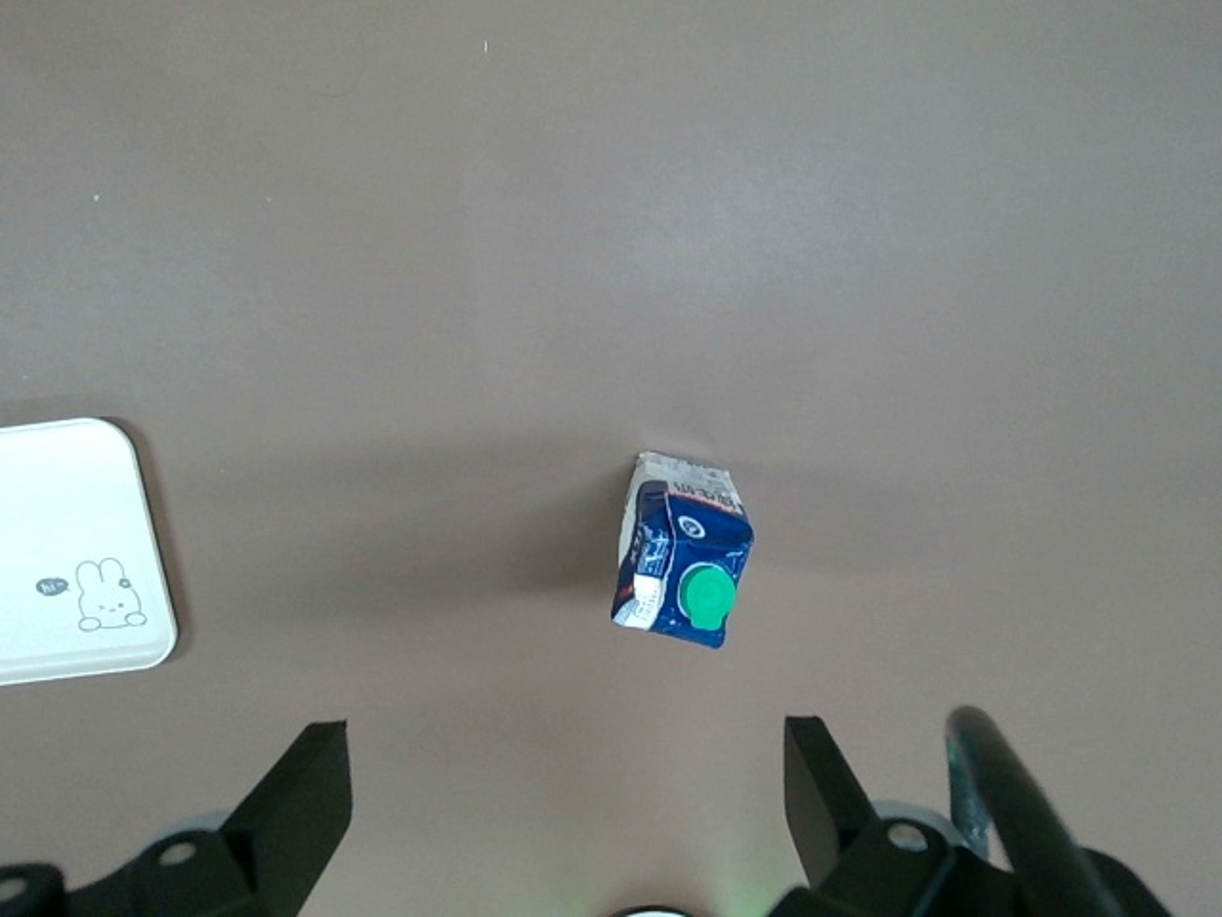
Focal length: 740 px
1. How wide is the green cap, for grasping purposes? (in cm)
3.3
